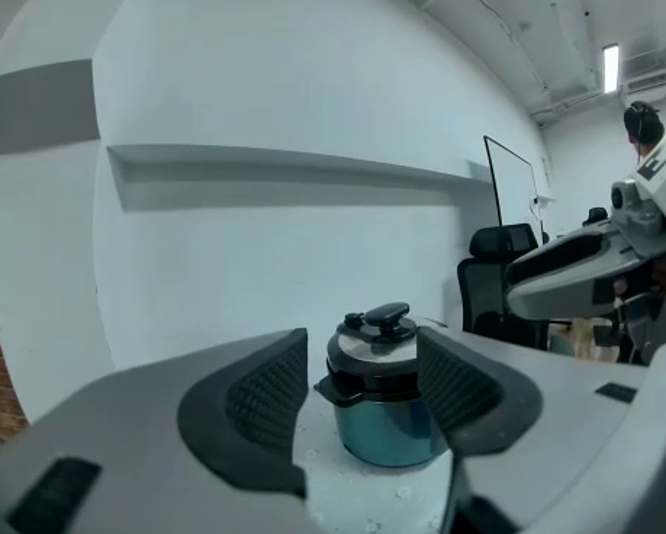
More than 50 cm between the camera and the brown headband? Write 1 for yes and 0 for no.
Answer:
I can't spot any brown headband.
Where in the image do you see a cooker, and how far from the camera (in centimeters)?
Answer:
<376, 407>, 32.2 cm
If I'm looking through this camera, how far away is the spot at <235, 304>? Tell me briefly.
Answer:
Around 71.8 cm.
